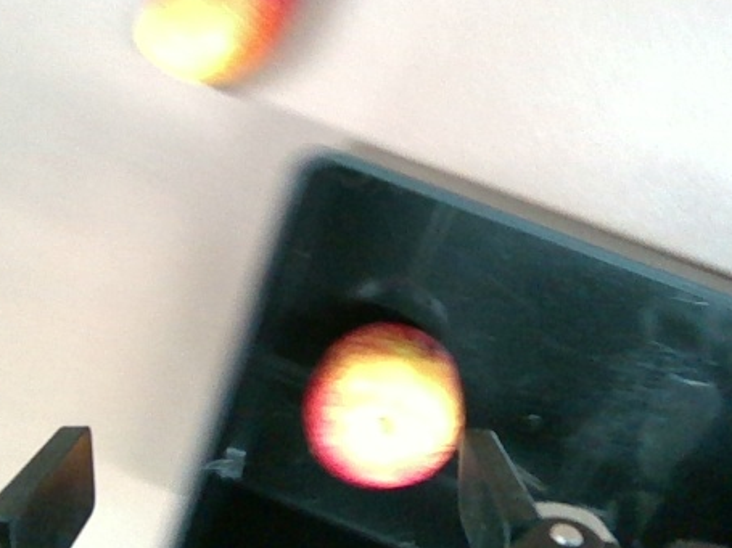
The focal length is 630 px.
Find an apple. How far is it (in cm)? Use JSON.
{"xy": [382, 407], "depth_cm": 28.2}
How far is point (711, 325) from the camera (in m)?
0.315
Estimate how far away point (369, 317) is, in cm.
34.3
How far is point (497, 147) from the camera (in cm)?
31.0
